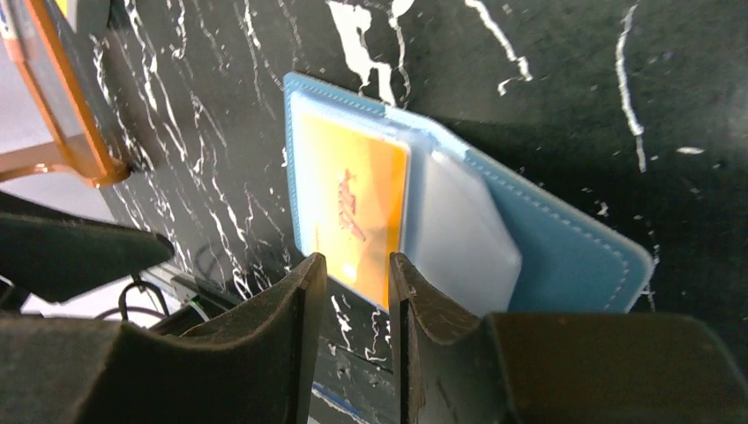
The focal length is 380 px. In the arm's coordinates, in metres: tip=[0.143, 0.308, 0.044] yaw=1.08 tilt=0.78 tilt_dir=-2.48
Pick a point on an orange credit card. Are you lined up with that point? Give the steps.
Orange credit card: at (359, 170)
Where the gripper would land if lowered straight down: (386, 239)
Offset right in the picture ≈ -0.015 m
Offset up in the picture ≈ 0.027 m
Picture right, in the arm's axes = (cos(yaw), sin(yaw)) = (cos(1.08), sin(1.08)) = (0.471, 0.882)
Picture up, in the arm's axes = (-sin(yaw), cos(yaw)) = (-0.882, 0.471)
Move = offset right × picture right + offset up × picture up = -0.015 × (0.471, 0.882) + 0.027 × (-0.882, 0.471) = (-0.031, -0.001) m
New position = tip + move = (0.143, 0.308) + (-0.031, -0.001) = (0.112, 0.307) m
Distance to move = √((-0.031)² + (-0.001)²) = 0.031 m
Lined up (within 0.02 m)? 0.031 ≥ 0.02, so no
